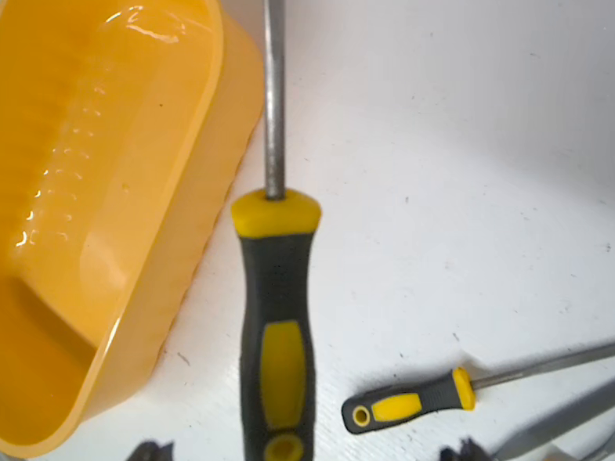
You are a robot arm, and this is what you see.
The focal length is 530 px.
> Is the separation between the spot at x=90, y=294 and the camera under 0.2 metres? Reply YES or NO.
NO
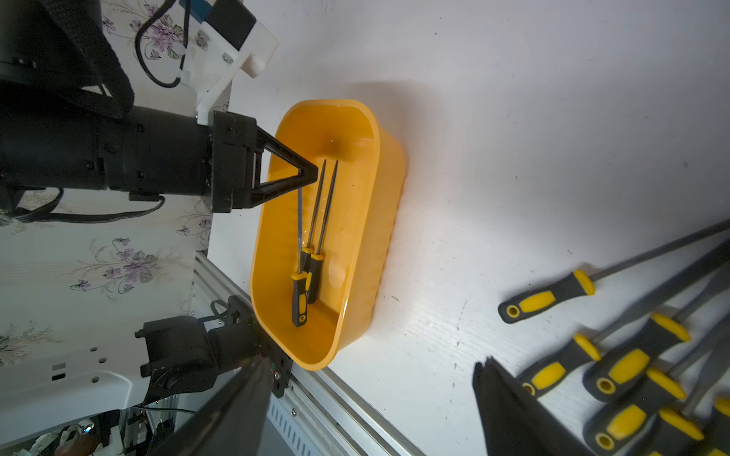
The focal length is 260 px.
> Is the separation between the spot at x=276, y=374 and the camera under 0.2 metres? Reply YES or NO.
NO
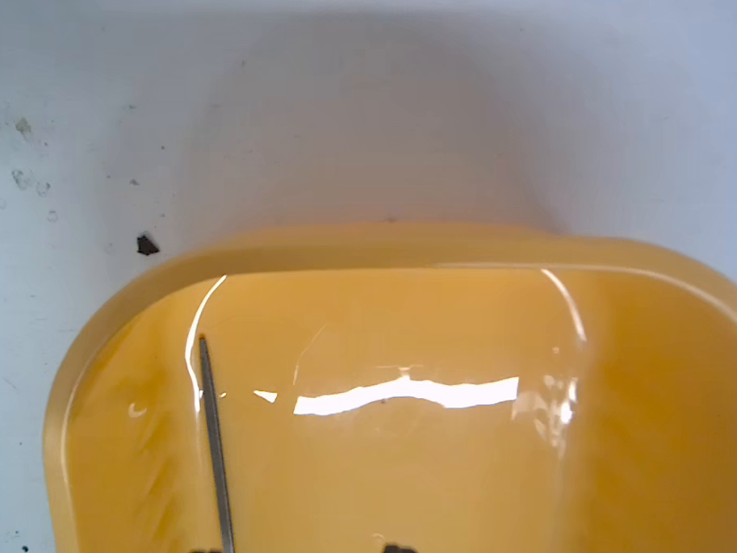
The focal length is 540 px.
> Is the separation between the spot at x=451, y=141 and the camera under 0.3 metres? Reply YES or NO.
YES
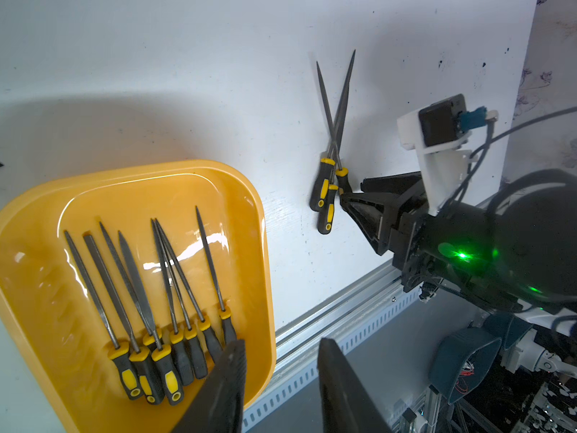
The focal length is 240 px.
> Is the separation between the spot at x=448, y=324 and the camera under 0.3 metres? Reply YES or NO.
NO
